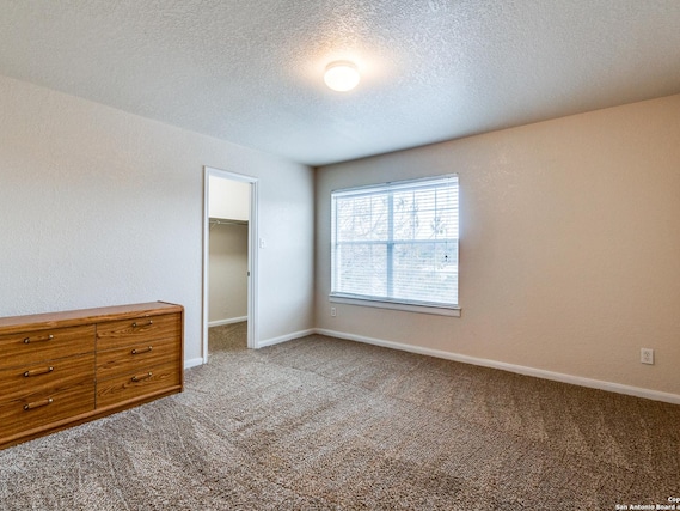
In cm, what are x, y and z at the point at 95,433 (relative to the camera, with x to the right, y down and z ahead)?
(-156, 114, 225)

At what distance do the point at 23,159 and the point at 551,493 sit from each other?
3908 millimetres

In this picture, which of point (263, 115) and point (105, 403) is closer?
point (105, 403)

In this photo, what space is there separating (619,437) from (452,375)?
4.39 ft

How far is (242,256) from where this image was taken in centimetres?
582

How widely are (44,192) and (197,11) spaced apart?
6.25 feet

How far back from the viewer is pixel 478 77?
8.19ft

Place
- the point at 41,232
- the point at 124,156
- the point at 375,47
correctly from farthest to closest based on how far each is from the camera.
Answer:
the point at 124,156, the point at 41,232, the point at 375,47

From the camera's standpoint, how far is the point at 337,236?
4902 mm

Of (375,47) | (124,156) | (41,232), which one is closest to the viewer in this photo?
(375,47)

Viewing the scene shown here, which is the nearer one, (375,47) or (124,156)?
(375,47)

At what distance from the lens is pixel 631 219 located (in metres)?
2.92

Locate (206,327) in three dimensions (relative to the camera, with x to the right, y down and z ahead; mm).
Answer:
(-1411, 756, 3734)

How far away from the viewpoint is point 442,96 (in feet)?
9.16

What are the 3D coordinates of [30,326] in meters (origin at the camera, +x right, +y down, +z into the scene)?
(-1.91, 0.43, 2.17)

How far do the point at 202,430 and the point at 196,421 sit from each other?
143 mm

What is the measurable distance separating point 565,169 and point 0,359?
4392 mm

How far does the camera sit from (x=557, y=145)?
10.6 ft

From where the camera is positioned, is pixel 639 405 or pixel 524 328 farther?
pixel 524 328

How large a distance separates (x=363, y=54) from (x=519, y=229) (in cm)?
224

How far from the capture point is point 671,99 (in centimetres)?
276

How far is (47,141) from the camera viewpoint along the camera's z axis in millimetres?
2689

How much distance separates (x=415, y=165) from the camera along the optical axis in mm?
4139
